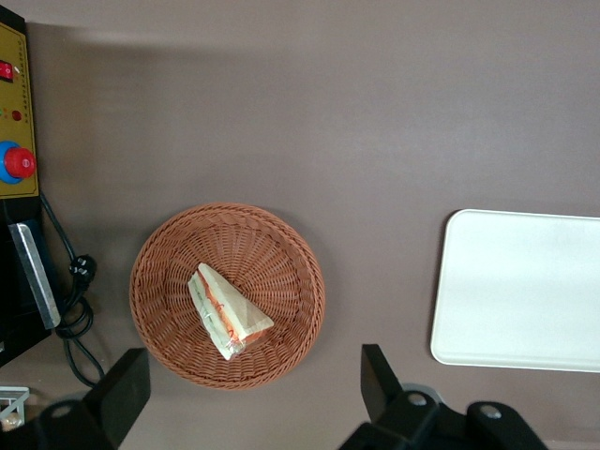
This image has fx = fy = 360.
### Which is bigger in real life, the plastic-wrapped sandwich or the round brown basket at (x=240, y=239)?
round brown basket

### Which way does the round brown basket at (x=240, y=239) have to go in the picture to reach the plastic-wrapped sandwich? Up or down?
down

